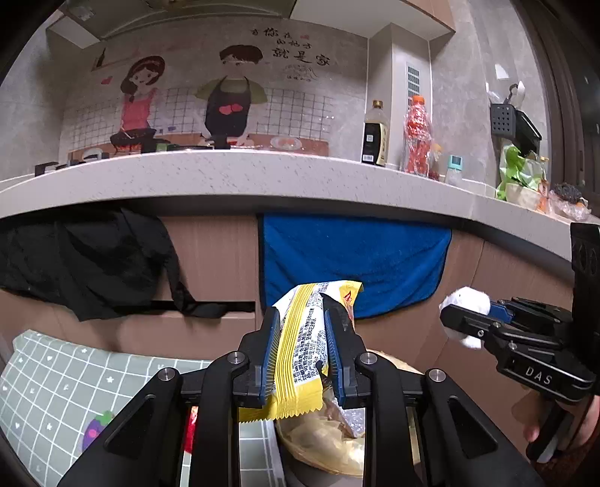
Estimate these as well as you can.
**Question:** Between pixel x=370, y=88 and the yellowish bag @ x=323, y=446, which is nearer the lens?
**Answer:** The yellowish bag @ x=323, y=446.

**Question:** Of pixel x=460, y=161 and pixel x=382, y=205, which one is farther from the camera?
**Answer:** Pixel x=460, y=161.

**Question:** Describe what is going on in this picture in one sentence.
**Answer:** A black gripper holds a yellow and white wrapper over a bin lined with a bag in a kitchen, while a hand on the right holds another gripper with something white in its jaws.

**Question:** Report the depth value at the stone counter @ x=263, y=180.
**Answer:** 260 mm.

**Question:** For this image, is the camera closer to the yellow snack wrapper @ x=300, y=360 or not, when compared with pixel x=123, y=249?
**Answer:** Yes.

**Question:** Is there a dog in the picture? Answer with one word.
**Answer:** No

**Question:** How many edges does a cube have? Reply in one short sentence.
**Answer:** A cube has twelve edges.

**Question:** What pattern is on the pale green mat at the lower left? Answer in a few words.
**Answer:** A white grid pattern

